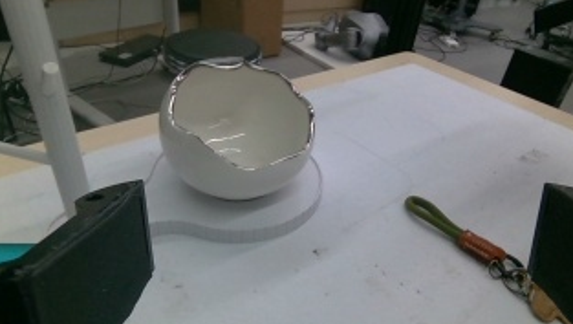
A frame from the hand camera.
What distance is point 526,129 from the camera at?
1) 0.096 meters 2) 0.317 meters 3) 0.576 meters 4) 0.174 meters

3)

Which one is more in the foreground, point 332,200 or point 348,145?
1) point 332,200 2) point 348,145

1)

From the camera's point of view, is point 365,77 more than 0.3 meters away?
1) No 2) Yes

2)

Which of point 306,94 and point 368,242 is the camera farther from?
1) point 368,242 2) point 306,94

2)

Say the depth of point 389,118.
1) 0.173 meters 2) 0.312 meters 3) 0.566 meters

3)

